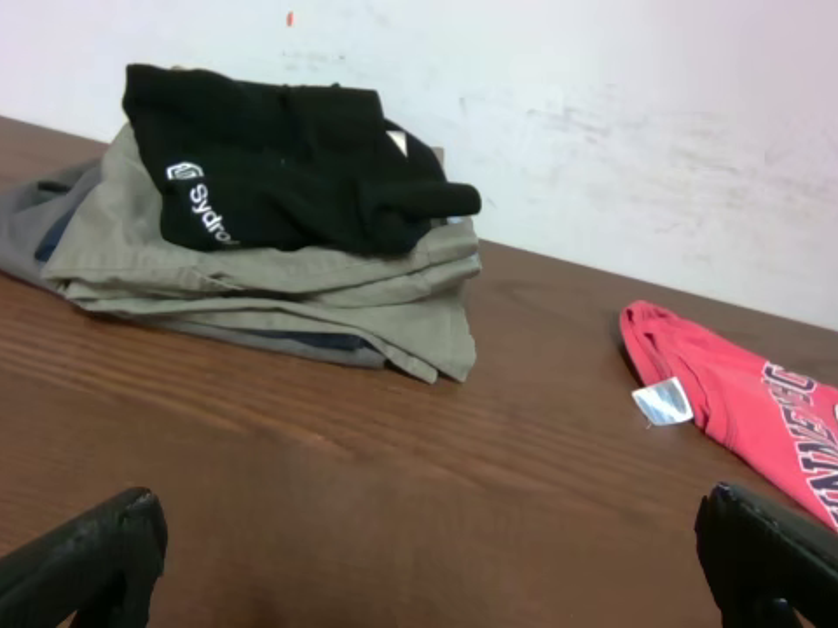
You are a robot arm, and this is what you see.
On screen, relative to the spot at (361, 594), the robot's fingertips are higher.
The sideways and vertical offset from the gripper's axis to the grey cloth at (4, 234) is 283 mm left and 43 mm down.
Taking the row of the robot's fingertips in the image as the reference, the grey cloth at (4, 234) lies above it.
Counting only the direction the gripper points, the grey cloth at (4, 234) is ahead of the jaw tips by 284 mm.
